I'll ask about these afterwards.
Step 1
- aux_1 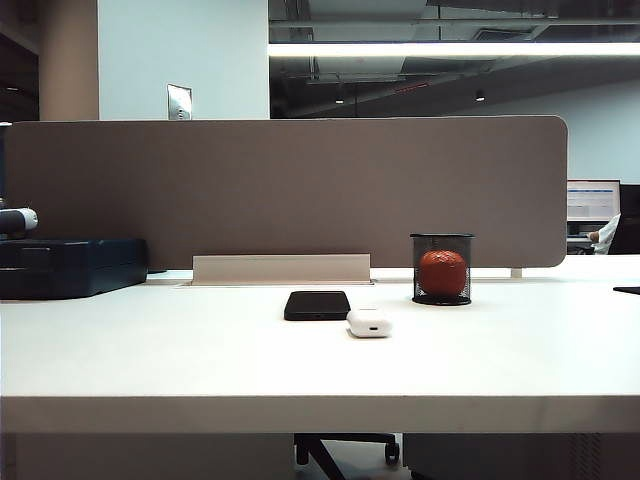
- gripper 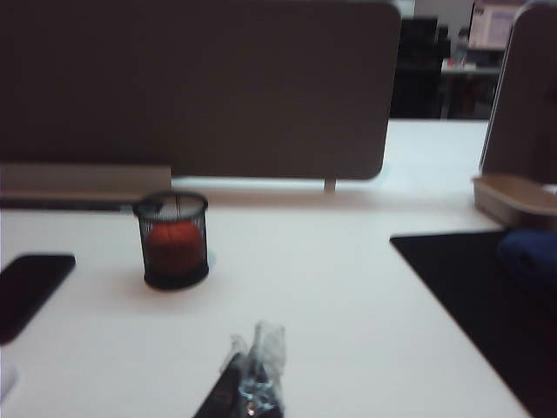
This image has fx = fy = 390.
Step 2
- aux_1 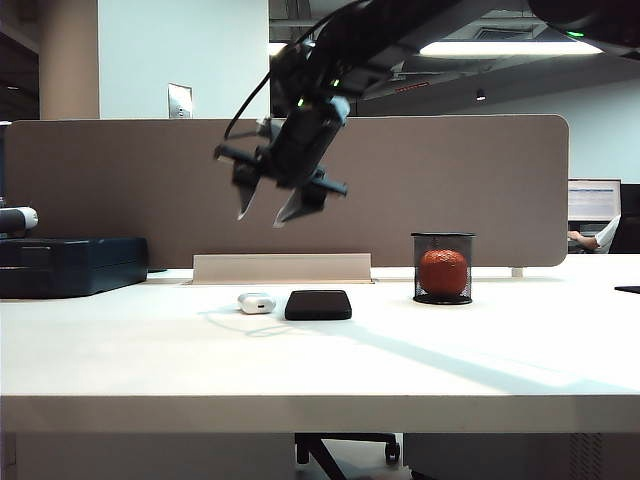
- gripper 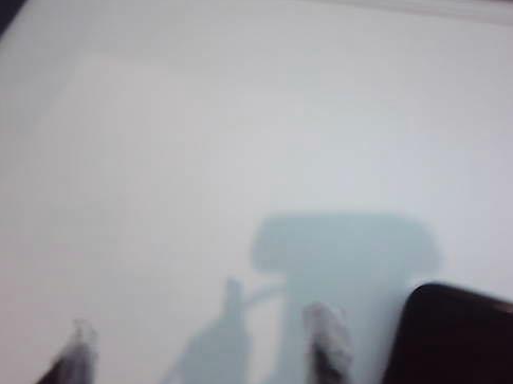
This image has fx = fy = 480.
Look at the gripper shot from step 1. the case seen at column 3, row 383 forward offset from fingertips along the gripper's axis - 156 mm
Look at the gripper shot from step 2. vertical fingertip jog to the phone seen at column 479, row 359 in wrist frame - 83 mm down
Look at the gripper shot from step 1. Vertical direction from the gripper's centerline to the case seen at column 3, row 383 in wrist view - down
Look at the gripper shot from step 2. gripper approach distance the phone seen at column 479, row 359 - 62 mm
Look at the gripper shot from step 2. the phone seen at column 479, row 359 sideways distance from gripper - 101 mm to the right
